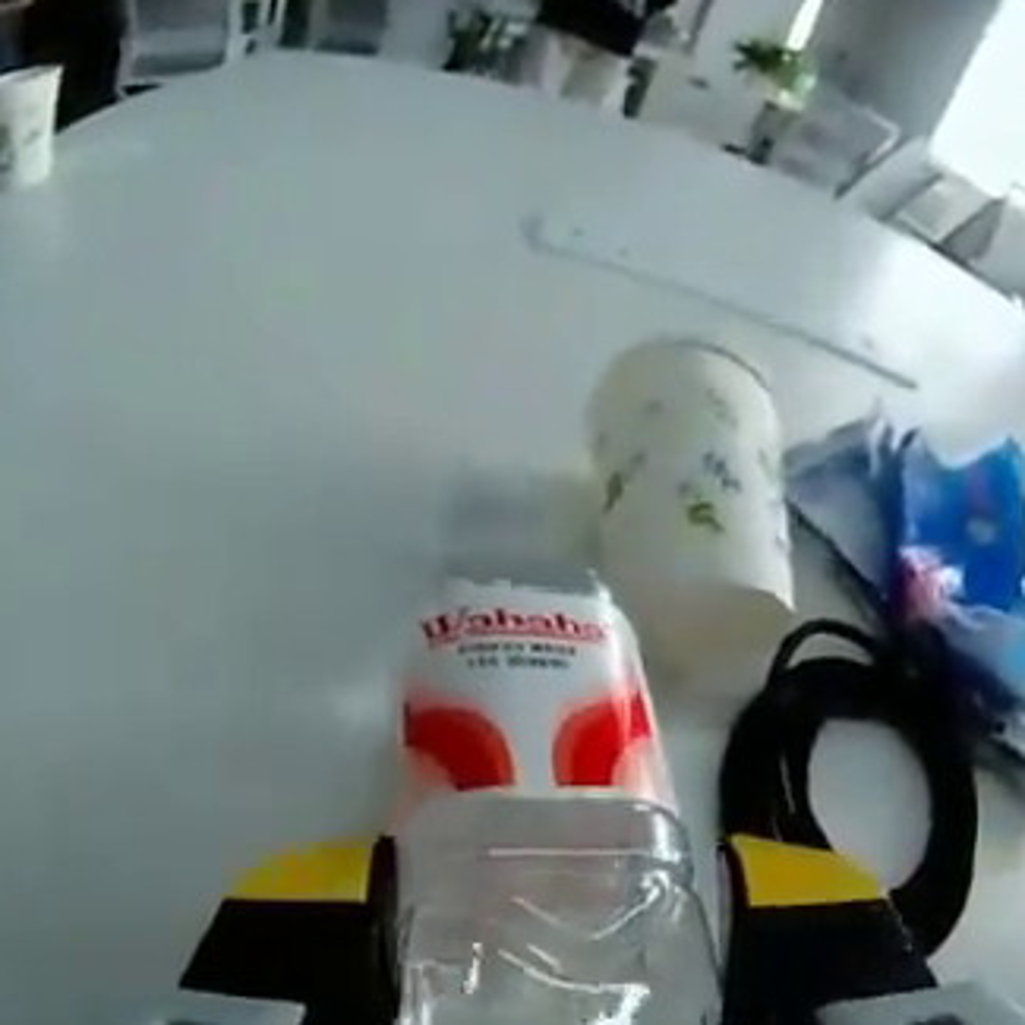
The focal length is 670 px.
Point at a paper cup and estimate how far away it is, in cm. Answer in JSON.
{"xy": [685, 427], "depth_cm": 18.3}
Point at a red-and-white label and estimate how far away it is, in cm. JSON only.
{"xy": [525, 695], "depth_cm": 12.0}
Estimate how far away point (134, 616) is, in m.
0.16
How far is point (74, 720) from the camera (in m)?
0.14
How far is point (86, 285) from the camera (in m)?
0.25
